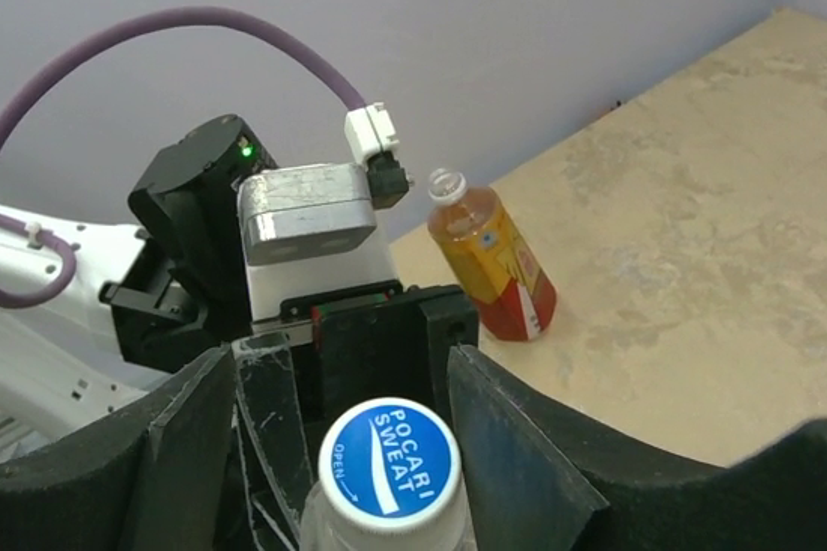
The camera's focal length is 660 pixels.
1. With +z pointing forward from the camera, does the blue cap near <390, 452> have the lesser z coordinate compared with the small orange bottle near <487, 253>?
Yes
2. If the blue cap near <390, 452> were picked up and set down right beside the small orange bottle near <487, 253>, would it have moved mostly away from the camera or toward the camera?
Away from the camera
